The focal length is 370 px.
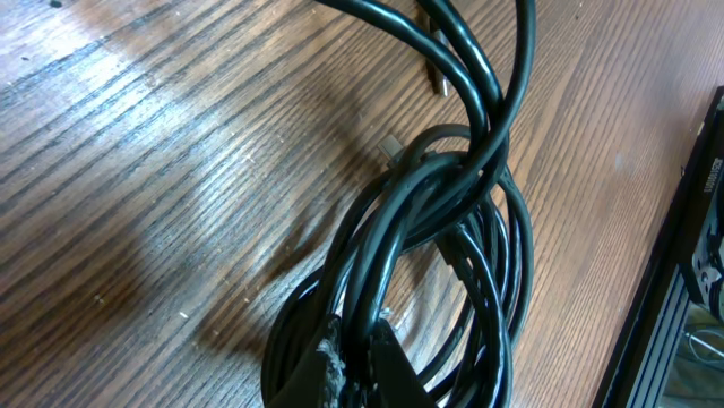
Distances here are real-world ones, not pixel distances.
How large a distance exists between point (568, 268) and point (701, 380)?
57.73 inches

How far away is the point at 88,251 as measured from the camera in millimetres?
99

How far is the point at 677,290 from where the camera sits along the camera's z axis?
0.309m

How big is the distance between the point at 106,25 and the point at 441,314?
0.168 meters

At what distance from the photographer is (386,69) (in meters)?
0.152

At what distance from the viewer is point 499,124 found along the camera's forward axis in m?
0.098

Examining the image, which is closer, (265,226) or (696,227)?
(265,226)

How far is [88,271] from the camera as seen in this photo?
0.099 meters

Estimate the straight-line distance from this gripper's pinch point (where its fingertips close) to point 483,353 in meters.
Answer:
0.052

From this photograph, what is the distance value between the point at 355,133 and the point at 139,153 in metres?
0.075

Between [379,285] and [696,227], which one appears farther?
[696,227]

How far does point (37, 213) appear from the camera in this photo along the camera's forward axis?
0.305 ft

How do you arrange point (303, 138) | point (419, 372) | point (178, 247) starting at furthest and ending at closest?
1. point (419, 372)
2. point (303, 138)
3. point (178, 247)

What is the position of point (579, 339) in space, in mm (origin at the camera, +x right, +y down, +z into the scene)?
(153, 95, 258)

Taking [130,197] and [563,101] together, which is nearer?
[130,197]

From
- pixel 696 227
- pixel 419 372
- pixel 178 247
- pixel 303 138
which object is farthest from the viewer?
pixel 696 227

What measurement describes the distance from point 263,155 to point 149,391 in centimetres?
8.0

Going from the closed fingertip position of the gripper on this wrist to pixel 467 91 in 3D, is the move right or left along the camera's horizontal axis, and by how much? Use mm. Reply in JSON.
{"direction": "right", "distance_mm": 28}

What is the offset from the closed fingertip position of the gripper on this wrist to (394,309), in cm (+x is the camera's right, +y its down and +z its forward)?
(1.5, 1.2, 6.6)

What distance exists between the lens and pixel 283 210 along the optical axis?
0.428ft

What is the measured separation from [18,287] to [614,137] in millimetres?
338

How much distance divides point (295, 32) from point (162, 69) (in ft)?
0.154

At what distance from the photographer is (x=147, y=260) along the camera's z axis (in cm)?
10.7

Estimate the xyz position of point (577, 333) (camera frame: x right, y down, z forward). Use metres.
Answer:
(0.150, 0.090, 0.255)

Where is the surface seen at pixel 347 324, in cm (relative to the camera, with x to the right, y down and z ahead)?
(-0.4, 2.8, 8.7)

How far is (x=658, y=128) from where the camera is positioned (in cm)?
32.2

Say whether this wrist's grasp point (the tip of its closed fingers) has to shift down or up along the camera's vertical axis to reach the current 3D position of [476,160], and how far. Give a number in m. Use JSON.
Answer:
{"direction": "up", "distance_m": 0.046}
